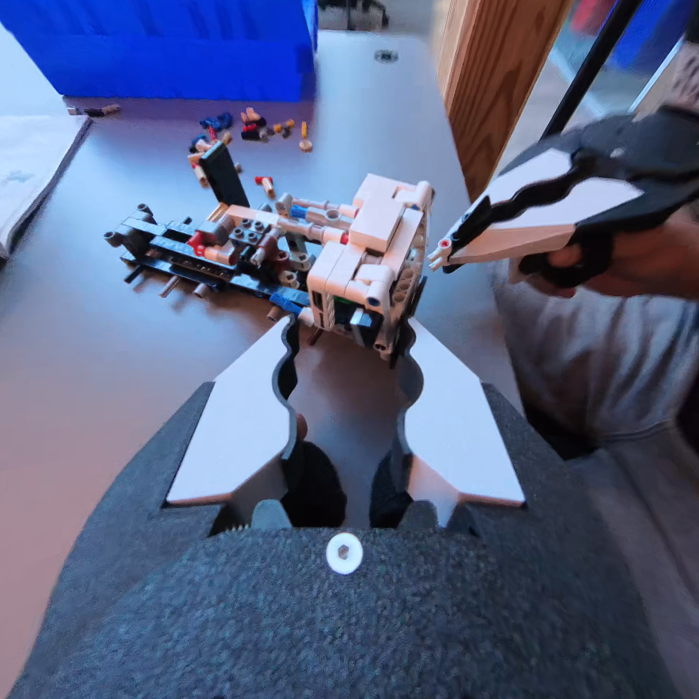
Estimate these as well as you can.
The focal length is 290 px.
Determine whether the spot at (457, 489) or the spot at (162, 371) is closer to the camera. the spot at (457, 489)
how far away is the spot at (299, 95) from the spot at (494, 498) 43.1 cm
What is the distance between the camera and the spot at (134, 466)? 6.8 cm
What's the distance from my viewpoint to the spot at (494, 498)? 6.2 cm
